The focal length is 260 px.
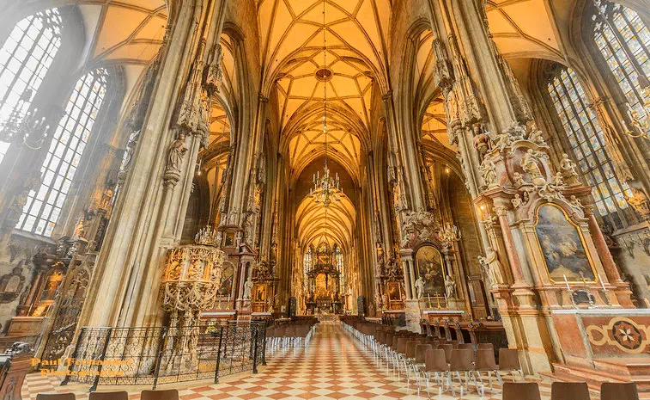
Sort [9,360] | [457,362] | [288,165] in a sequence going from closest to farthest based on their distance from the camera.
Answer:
[9,360]
[457,362]
[288,165]

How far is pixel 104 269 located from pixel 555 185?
33.8 ft

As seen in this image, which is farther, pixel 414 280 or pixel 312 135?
pixel 312 135

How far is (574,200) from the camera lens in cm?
612

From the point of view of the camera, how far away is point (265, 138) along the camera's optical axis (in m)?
21.0

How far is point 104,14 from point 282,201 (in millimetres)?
16575

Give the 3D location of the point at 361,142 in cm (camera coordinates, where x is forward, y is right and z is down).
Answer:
(2445, 345, -538)

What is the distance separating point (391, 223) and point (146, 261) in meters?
16.1

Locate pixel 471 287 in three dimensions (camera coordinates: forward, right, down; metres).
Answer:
(19.62, 11.02, 6.57)

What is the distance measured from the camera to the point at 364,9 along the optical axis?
54.9ft

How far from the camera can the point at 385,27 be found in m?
17.2

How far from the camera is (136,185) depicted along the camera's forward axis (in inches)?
248

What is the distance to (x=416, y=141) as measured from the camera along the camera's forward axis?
14898 mm

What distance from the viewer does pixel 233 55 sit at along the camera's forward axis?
14.2 m

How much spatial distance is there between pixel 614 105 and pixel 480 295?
1396 cm

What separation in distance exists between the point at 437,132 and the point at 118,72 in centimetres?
2281

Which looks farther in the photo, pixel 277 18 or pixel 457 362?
pixel 277 18

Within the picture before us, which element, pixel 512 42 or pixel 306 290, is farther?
pixel 306 290

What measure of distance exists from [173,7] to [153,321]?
9.59 metres

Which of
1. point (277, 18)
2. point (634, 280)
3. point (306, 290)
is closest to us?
point (634, 280)

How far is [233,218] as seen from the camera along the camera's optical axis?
13.1 metres

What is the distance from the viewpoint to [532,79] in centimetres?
1497

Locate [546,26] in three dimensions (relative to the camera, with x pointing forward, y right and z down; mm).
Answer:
(12562, 10645, -8334)
